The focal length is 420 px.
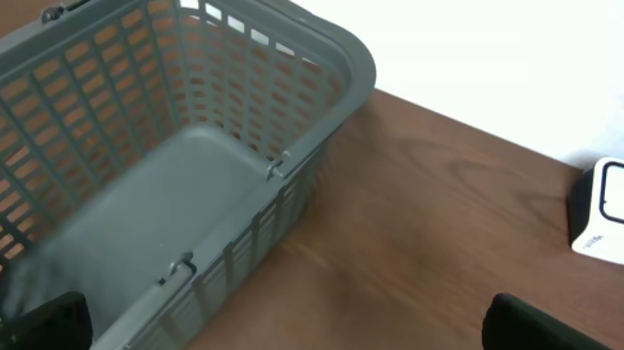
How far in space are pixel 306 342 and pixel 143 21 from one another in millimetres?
426

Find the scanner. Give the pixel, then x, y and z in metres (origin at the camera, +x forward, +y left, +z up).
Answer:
(618, 211), at (0.574, -0.404, -0.048)

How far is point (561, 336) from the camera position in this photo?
7.4 cm

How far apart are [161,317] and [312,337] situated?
11.07 inches

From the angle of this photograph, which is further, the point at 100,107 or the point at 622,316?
the point at 622,316

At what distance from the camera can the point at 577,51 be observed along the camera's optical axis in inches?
22.39

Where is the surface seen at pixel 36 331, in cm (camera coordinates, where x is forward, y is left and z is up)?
(7.7, 5.4, -3.0)

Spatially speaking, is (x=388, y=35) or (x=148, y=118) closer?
(x=148, y=118)

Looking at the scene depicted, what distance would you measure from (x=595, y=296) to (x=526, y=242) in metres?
0.105

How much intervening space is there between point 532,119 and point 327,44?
43.0 cm

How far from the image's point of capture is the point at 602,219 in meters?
0.569

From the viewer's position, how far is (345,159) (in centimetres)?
66.5

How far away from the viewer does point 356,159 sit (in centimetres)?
66.7

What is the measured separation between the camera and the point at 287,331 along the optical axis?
51.1 cm

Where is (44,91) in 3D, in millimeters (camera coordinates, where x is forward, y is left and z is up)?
(401, 272, 85)

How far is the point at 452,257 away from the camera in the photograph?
23.20 inches

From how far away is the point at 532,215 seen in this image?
640 mm
